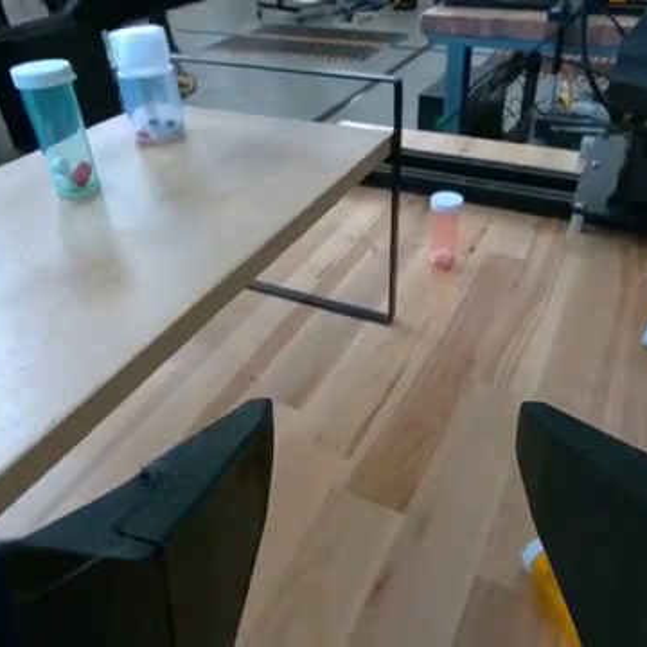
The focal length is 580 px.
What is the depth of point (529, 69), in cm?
243.3
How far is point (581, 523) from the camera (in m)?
0.08
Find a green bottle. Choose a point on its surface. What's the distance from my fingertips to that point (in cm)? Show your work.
Where the fingertips would meet: pixel (408, 430), depth ≈ 11.0 cm
Green bottle: pixel (51, 108), depth ≈ 27.9 cm
Ahead = object depth - fingertip depth = 27.9 - 11.0 = 16.9 cm
Right of the fingertips ≈ -15.7 cm
Down from the fingertips ≈ -12.5 cm
Total distance = √(ahead² + right² + down²) = √(16.9² + (-15.7)² + (-12.5)²) = 26.2 cm
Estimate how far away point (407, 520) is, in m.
0.32
